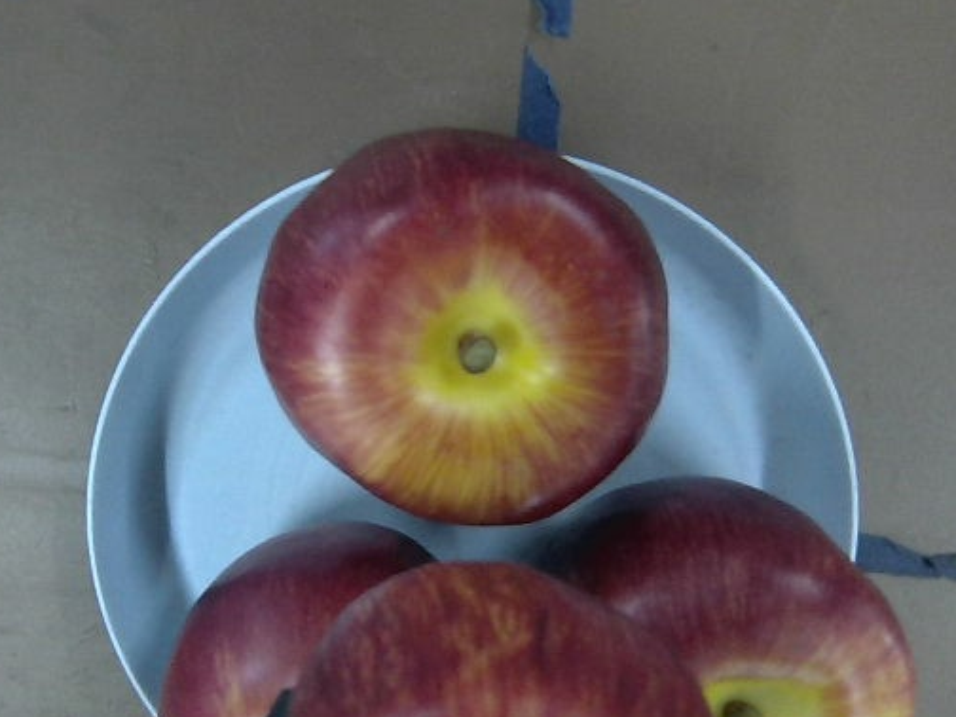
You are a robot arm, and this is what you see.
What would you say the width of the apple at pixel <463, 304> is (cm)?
7.2 centimeters
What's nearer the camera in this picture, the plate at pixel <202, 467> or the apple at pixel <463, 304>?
The apple
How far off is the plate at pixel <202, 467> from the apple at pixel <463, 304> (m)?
0.107 meters
